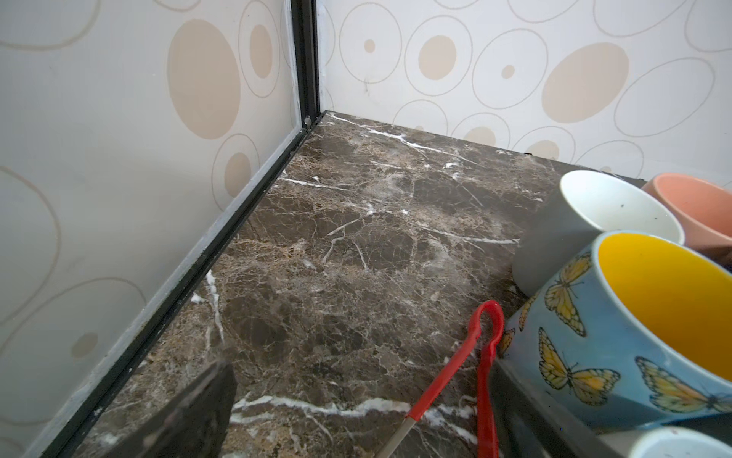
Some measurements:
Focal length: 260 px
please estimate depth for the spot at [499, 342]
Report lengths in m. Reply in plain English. Relative to the camera, the spot at [499, 342] sits at a depth of 0.218 m.
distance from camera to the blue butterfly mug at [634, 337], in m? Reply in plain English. The blue butterfly mug at [634, 337] has a depth from the camera of 0.117 m.
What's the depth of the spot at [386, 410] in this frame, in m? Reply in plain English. In this image, the depth of the spot at [386, 410] is roughly 0.185 m.
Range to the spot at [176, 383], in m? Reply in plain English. Measured from the camera, the spot at [176, 383] is 0.184 m away.
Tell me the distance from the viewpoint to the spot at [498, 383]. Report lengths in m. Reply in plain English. From where the picture was taken, the spot at [498, 383] is about 0.089 m away.
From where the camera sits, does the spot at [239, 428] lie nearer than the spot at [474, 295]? Yep
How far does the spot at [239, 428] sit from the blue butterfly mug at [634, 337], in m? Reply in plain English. The segment joining the blue butterfly mug at [634, 337] and the spot at [239, 428] has a length of 0.228 m.
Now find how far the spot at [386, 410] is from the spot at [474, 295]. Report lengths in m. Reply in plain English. The straight-line distance between the spot at [474, 295] and the spot at [386, 410] is 0.130 m.
